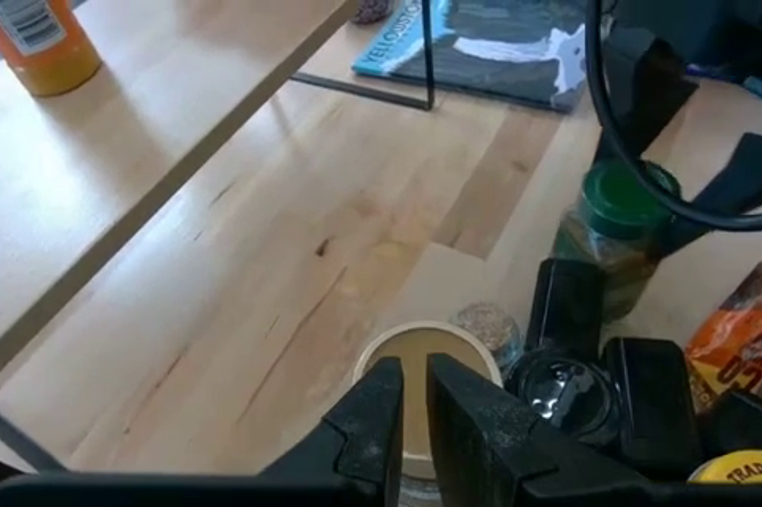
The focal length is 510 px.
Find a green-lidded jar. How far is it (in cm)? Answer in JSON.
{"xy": [615, 215], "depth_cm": 23.8}
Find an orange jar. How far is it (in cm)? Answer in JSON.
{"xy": [32, 29], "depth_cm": 26.8}
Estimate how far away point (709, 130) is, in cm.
40.2
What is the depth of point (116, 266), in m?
0.414
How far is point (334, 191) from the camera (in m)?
0.426
